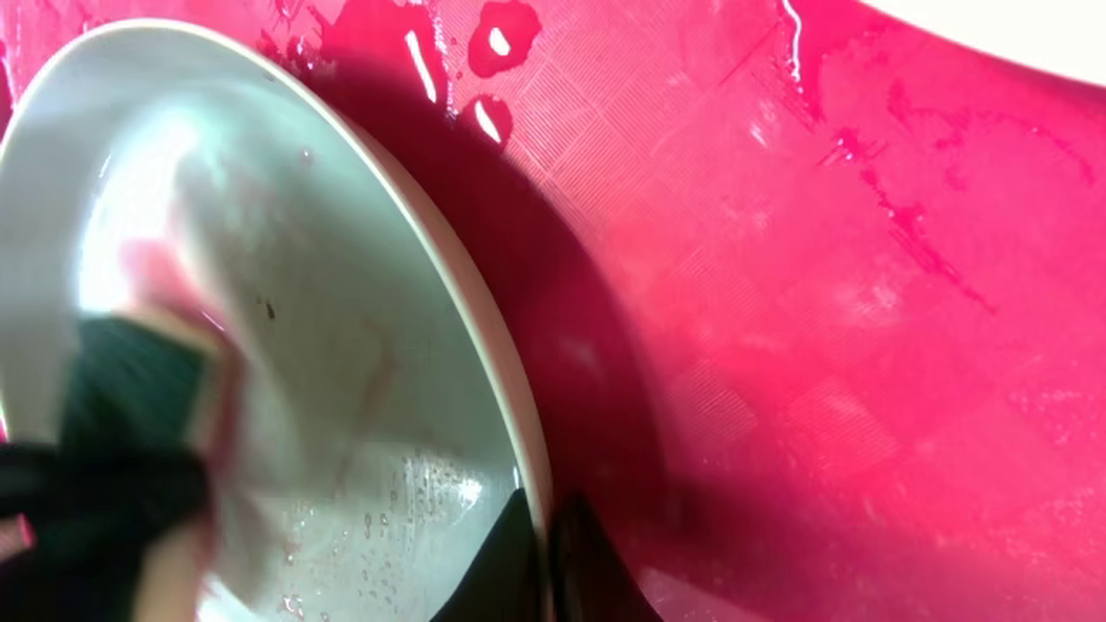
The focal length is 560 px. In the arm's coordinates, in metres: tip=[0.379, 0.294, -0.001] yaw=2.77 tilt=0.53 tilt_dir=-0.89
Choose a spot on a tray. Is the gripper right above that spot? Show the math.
Tray: at (828, 346)
Going straight down, the gripper lands at: (558, 503)
Gap right in the image ~ 0.040 m
Gap up in the image ~ 0.033 m
Image right, in the arm's axes = (cos(yaw), sin(yaw)) = (cos(2.77), sin(2.77)) = (-0.932, 0.363)
Image up, in the arm's axes = (-sin(yaw), cos(yaw)) = (-0.363, -0.932)
Move = gap right * image right + gap up * image up = 0.040 * (-0.932, 0.363) + 0.033 * (-0.363, -0.932) = (-0.049, -0.016) m
New position = tip + move = (0.379, 0.294) + (-0.049, -0.016) = (0.330, 0.278) m
Distance to move = sqrt((-0.049)**2 + (-0.016)**2) = 0.052 m
Lined up (within 0.02 m)? 0.052 >= 0.02, so no
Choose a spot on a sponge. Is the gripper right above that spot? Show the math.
Sponge: at (132, 406)
Going straight down, the gripper lands at: (558, 503)
Gap right in the image ~ -0.110 m
Gap up in the image ~ 0.003 m
Image right, in the arm's axes = (cos(yaw), sin(yaw)) = (cos(2.77), sin(2.77)) = (-0.932, 0.363)
Image up, in the arm's axes = (-sin(yaw), cos(yaw)) = (-0.363, -0.932)
Move = gap right * image right + gap up * image up = -0.110 * (-0.932, 0.363) + 0.003 * (-0.363, -0.932) = (0.101, -0.043) m
New position = tip + move = (0.379, 0.294) + (0.101, -0.043) = (0.480, 0.251) m
Distance to move = sqrt(0.101**2 + (-0.043)**2) = 0.110 m
Lined up (within 0.02 m)? 0.110 >= 0.02, so no
